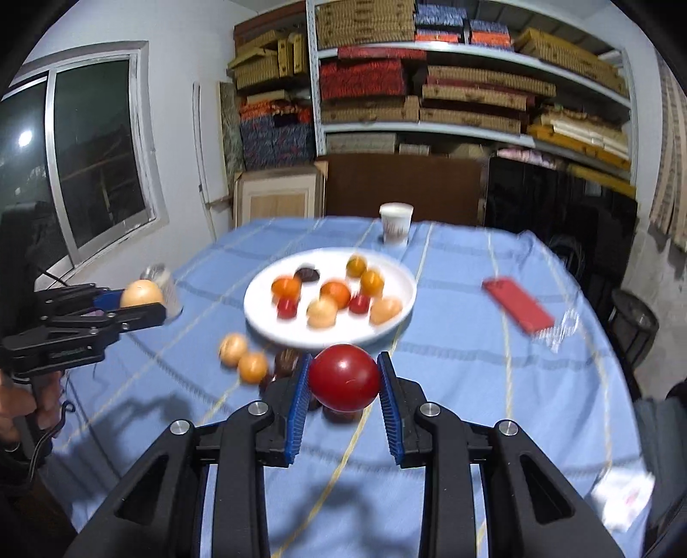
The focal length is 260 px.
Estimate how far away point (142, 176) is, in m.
1.028
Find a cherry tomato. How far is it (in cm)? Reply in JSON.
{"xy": [344, 377], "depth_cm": 10.6}
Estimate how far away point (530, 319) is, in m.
0.335
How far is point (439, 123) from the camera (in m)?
1.071
